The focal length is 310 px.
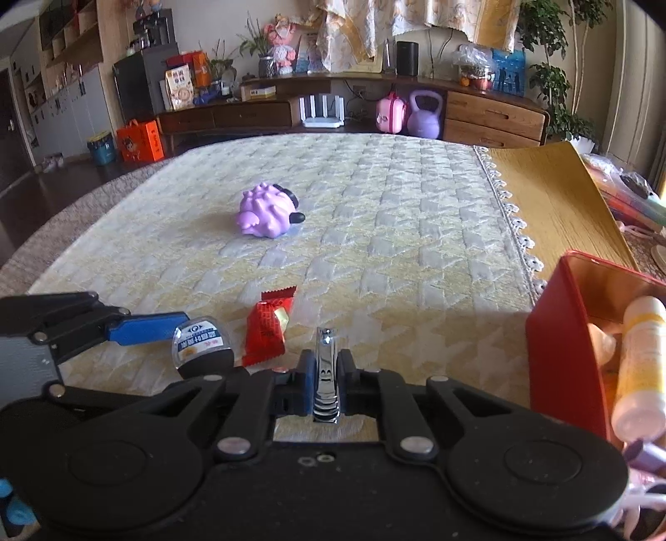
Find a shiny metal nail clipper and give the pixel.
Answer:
(326, 375)

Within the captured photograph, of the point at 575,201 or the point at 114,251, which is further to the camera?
the point at 575,201

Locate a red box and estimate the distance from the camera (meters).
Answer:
[558, 346], 0.137 meters

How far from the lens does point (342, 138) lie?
1.591 ft

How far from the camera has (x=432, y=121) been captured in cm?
133.3

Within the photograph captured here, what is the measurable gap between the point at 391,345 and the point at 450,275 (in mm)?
86

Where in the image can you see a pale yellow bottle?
[639,366]

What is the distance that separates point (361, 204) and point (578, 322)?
0.244m

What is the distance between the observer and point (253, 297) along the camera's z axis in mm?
229

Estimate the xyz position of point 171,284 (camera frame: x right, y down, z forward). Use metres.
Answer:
(-0.134, 0.000, 0.244)

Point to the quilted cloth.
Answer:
(375, 217)

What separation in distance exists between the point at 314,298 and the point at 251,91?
1844 millimetres

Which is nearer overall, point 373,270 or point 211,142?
point 373,270

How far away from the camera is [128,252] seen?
285 millimetres

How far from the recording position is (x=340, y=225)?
0.960 feet

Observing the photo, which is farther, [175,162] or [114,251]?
[175,162]

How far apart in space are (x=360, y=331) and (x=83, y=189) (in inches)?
104.04

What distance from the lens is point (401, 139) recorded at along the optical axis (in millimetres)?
485

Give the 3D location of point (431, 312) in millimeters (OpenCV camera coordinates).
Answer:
(74, 20, 210)

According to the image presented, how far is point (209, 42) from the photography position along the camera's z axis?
1645 millimetres

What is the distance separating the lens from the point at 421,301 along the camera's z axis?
0.717 ft
